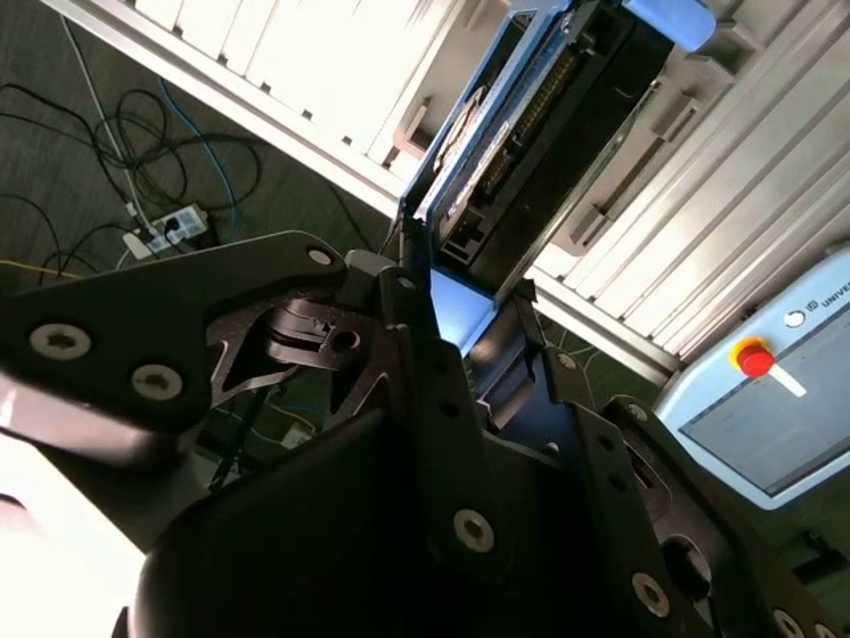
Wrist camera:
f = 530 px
The red button @ x=757, y=359 width?
3.1 cm
What is the distance between the camera and the red button @ x=757, y=359?
48.8 cm
